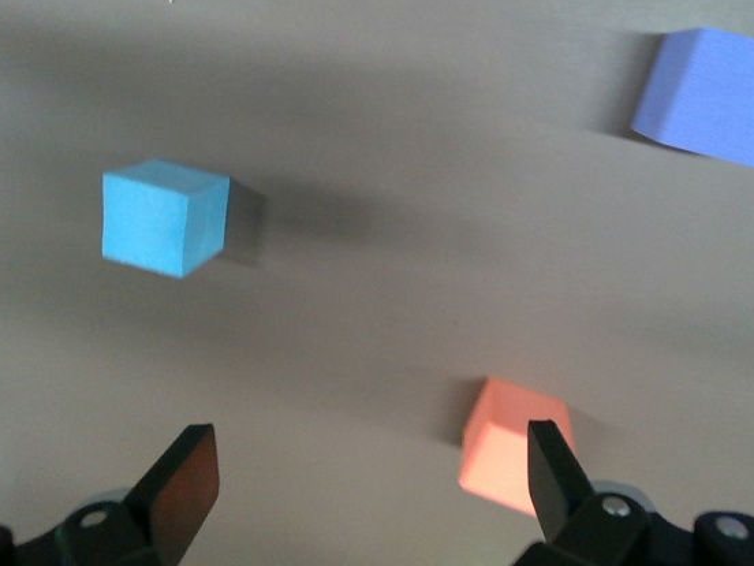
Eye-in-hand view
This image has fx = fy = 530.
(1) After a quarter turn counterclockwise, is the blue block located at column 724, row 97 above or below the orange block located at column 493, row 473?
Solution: Above.
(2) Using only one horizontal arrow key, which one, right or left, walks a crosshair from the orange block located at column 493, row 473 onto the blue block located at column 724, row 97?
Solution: Right.
